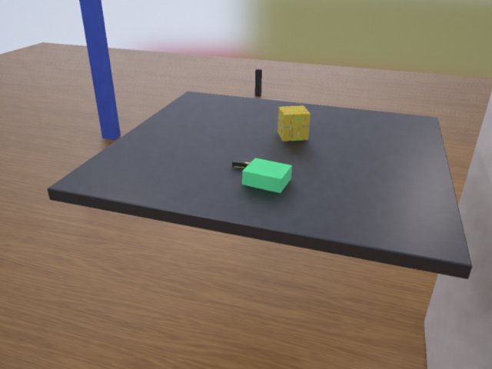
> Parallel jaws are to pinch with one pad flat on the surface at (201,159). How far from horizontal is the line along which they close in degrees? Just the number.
90
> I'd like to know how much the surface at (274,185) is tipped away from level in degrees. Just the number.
90
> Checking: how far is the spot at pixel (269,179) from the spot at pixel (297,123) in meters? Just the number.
0.276
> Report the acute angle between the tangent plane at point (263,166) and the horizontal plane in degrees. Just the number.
0
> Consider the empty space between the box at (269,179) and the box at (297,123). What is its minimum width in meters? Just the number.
0.186
